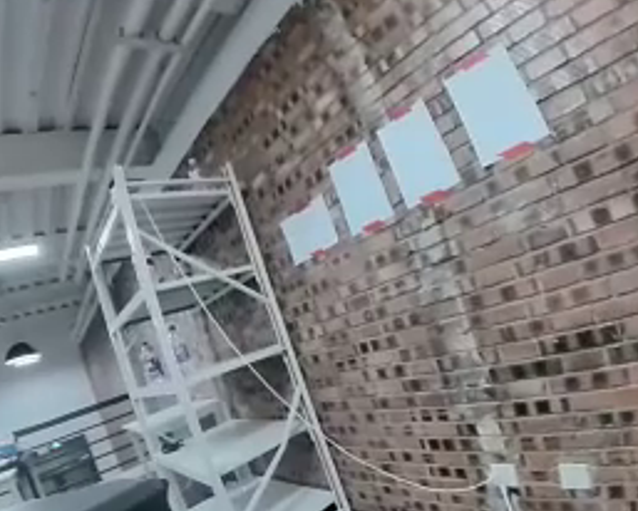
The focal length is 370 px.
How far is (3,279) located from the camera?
3.868 m

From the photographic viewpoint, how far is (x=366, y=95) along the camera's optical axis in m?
1.321

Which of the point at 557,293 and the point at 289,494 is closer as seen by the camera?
the point at 557,293

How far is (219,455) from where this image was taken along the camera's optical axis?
5.328ft

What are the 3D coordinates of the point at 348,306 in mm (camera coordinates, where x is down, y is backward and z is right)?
(205, -1514, 122)

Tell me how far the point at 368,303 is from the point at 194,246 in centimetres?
145.0

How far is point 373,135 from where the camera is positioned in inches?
52.11

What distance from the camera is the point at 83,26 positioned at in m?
1.747

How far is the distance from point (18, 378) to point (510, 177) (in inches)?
233.02

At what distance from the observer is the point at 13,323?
170.34 inches

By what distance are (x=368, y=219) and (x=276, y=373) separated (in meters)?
1.055

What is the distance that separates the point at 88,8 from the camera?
1660mm

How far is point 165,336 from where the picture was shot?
4.675ft

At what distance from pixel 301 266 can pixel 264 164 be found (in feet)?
1.728

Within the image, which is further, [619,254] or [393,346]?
[393,346]

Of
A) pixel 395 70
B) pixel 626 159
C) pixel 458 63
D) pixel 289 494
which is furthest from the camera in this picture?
pixel 289 494

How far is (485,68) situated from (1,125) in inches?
112.37

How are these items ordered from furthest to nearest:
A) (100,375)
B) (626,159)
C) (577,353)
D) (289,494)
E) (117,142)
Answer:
1. (100,375)
2. (117,142)
3. (289,494)
4. (577,353)
5. (626,159)

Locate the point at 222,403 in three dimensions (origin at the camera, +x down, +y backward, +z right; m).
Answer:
(1.053, -2.505, -0.698)

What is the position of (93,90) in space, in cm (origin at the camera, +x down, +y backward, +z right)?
(-115.6, -225.1, -150.3)

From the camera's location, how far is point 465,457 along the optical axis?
3.880 feet

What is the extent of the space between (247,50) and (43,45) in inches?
47.00

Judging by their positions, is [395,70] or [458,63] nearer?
[458,63]
